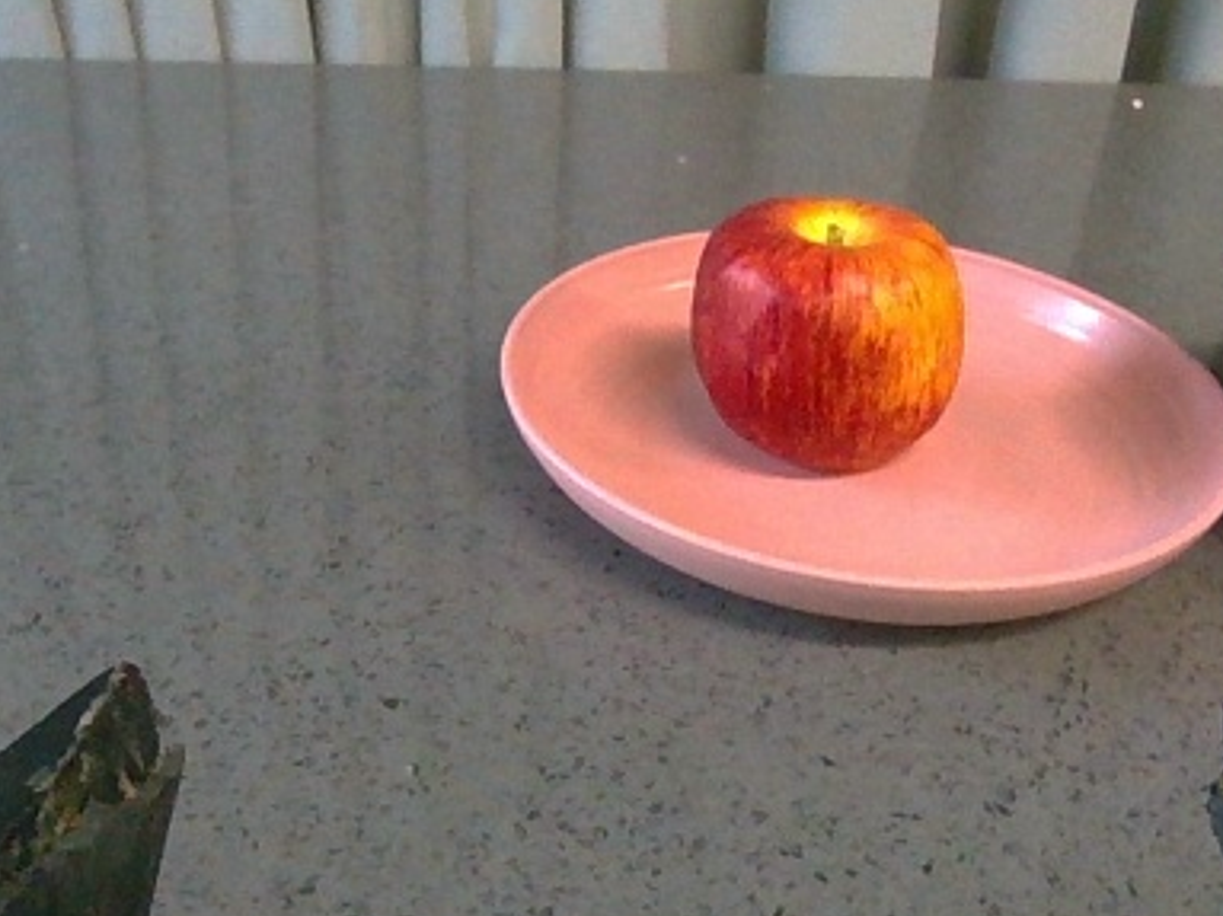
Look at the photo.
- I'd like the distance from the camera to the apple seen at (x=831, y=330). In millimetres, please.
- Depth: 309 mm.
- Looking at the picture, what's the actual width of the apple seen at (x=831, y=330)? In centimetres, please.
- Around 6.9 cm across.
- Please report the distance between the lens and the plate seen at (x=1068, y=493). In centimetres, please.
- 33.3 cm.
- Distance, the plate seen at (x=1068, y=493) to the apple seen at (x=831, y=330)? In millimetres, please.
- My estimate is 82 mm.
